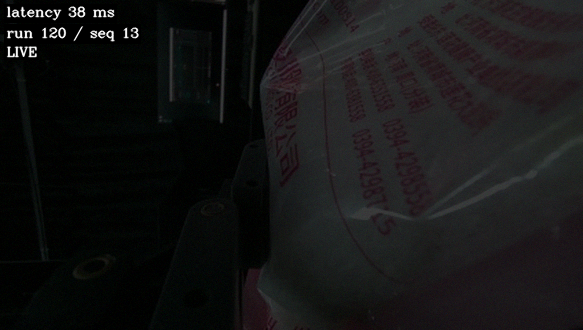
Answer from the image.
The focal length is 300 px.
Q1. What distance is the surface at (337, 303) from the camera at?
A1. The surface at (337, 303) sits about 0.08 metres away.

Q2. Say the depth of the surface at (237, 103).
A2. It's 1.83 metres away.

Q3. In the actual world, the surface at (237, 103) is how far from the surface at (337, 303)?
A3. Around 1.83 metres, point to point.

